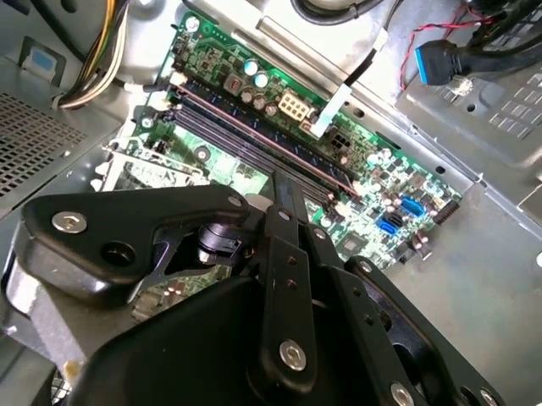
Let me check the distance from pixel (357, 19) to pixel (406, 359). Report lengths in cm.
20.2
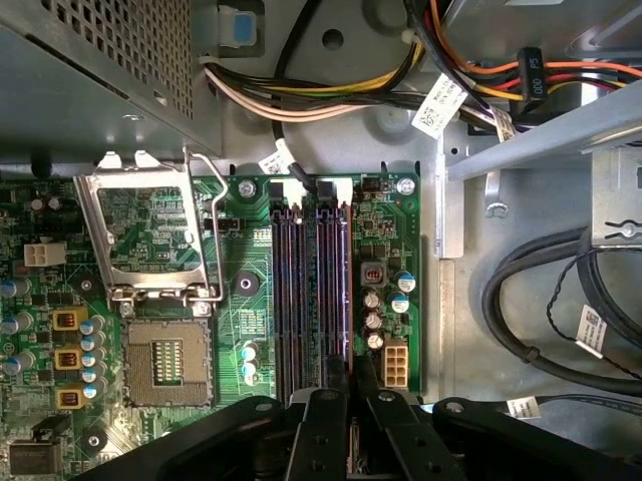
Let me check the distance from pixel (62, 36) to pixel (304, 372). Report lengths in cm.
14.8
